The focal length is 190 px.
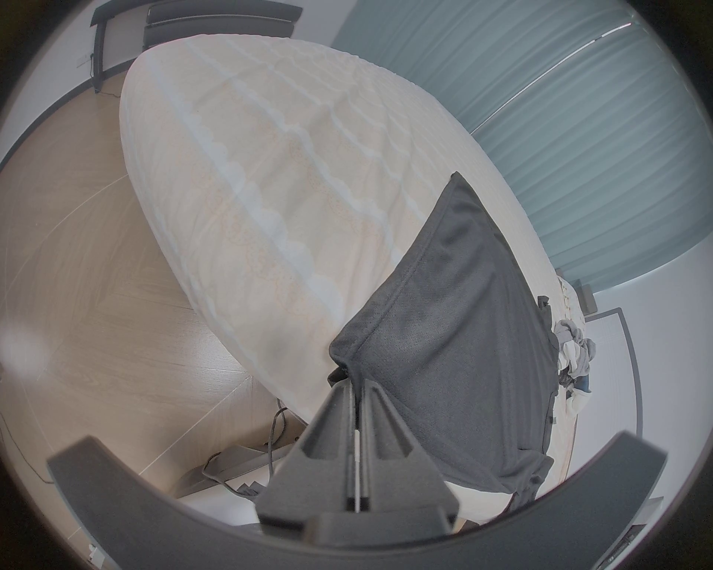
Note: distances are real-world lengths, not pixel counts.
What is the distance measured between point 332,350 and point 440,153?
1.433 ft

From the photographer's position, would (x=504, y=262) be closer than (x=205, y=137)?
No

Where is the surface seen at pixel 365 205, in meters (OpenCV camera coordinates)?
(0.009, -0.071, 0.163)

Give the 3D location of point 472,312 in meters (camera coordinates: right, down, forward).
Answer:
(0.119, 0.027, 0.179)

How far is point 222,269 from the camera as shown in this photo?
104mm

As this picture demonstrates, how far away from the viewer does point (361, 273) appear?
0.138 metres

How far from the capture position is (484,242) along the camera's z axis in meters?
0.243

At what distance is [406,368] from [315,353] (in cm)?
6.0

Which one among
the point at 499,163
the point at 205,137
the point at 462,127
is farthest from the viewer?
the point at 499,163

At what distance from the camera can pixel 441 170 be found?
0.300 m

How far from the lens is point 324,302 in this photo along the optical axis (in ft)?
0.397

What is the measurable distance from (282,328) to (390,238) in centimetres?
11.3

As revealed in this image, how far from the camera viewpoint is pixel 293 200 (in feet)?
0.422

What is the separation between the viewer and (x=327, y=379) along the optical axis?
11.0 cm

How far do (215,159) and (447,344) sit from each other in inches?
9.17

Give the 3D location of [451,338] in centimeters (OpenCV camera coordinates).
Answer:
(8.1, 4.4, 15.2)

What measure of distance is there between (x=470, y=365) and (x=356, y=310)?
0.124 meters

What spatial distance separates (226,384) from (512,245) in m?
0.787

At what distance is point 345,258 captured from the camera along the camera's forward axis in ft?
0.448

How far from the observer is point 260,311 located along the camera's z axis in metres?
0.108

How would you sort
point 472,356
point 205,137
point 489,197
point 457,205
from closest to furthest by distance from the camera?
1. point 205,137
2. point 472,356
3. point 457,205
4. point 489,197

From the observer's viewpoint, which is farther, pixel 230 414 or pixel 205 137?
pixel 230 414

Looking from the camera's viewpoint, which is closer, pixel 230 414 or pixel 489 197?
pixel 230 414
